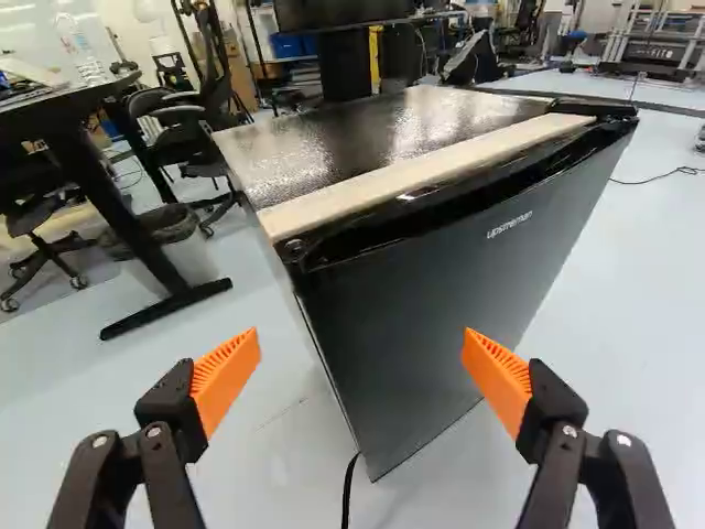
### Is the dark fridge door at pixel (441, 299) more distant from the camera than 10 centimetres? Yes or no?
Yes

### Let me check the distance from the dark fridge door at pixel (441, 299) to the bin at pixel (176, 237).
122.3 centimetres

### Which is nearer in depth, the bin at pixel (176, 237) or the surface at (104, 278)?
The bin at pixel (176, 237)

